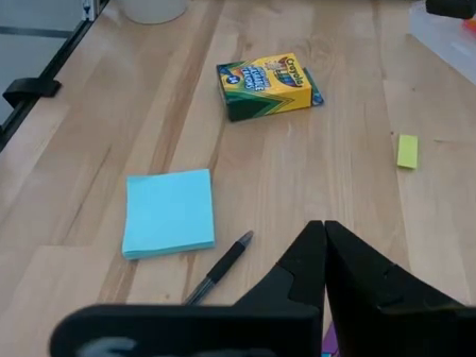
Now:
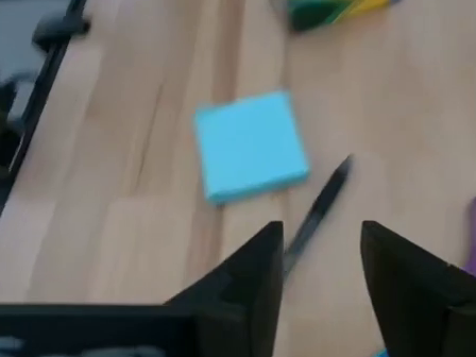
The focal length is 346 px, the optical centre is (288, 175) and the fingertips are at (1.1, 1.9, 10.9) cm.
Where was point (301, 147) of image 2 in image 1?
[212, 220]
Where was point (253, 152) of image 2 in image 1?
[171, 219]
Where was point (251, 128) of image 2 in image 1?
[173, 198]
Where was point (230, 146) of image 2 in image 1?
[152, 211]
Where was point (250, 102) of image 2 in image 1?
[178, 175]
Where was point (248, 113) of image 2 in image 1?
[174, 184]
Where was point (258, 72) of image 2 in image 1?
[193, 150]
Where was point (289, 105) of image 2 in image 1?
[211, 182]
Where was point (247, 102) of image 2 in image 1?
[175, 175]
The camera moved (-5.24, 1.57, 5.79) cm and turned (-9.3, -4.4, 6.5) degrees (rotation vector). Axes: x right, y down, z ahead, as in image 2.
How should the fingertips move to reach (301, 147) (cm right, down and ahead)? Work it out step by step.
In image 1: (212, 220)
Lens distortion: small
Corrected for the turn = (212, 220) rotated by (9.3, 4.4, -6.5) degrees = (242, 170)
Disparity in x = 242 - 301 = -59 px
Pixels from centre = 242 - 288 = -46 px
Depth = (focal length × move right - pixels from centre × move ahead) / disparity = (346 × (-5.24) - (-46) × 5.79) / (-59) = (-1813.04 - (-266.34)) / (-59) = -1546.7 / (-59) = 26.2 cm
Right of the camera = (x - centre x) × depth / focal length = (301 - 288) × 26.2 / 346 = 1.0 cm
Down from the camera = (y - centre y) × depth / focal length = (147 - 175) × 26.2 / 346 = -2.1 cm
Offset = (right, down, depth) - fingertips = (1.0, -2.1, 26.2) - (1.1, 1.9, 10.9) = (-0.1, -4.0, 15.3) cm
Between the fingers? no
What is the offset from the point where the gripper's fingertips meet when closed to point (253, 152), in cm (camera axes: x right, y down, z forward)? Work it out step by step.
In image 1: (171, 219)
Lens distortion: small
Corrected for the turn = (171, 219) rotated by (9.3, 4.4, -6.5) degrees = (203, 173)
Disparity in x = 203 - 253 = -50 px
Pixels from centre = 203 - 288 = -85 px
Depth = (focal length × move right - pixels from centre × move ahead) / disparity = (346 × (-5.24) - (-85) × 5.79) / (-50) = (-1813.04 - (-492.15)) / (-50) = -1320.89 / (-50) = 26.4 cm
Right of the camera = (x - centre x) × depth / focal length = (253 - 288) × 26.4 / 346 = -2.7 cm
Down from the camera = (y - centre y) × depth / focal length = (152 - 175) × 26.4 / 346 = -1.8 cm
Offset = (right, down, depth) - fingertips = (-2.7, -1.8, 26.4) - (1.1, 1.9, 10.9) = (-3.8, -3.7, 15.5) cm
Between the fingers? no
